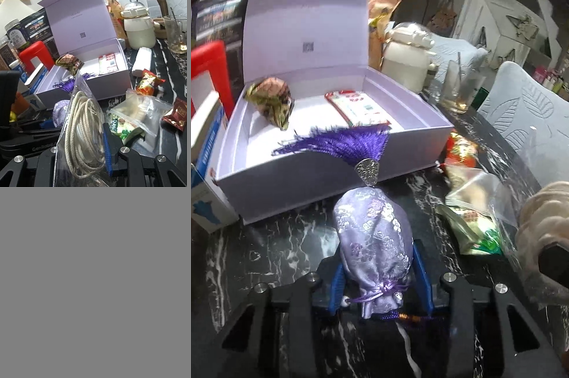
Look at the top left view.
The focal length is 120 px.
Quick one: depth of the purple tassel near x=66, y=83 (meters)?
0.253 meters
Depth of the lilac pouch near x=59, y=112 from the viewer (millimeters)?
209 millimeters
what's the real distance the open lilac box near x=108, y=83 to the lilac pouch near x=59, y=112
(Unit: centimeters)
10.8 centimeters
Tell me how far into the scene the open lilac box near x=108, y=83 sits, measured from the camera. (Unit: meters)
0.240 meters
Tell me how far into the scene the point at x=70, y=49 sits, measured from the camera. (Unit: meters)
0.424 meters
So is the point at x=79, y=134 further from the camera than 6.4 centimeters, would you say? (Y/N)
Y
